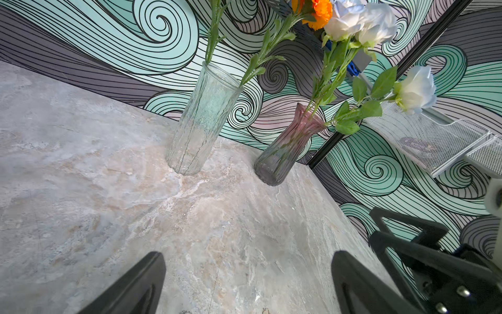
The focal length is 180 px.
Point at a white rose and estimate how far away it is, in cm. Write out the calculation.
Location: (415, 90)
Edges: (409, 70), (420, 112)
Apparent span = sqrt((420 - 409)^2 + (112 - 70)^2) = 43 px
True span ≈ 7.9 cm
Distance = focal length * true span / apparent span = 180 * 7.9 / 43 = 33.1 cm
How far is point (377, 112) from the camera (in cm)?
35.3
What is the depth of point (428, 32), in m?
0.644
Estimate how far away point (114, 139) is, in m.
0.338
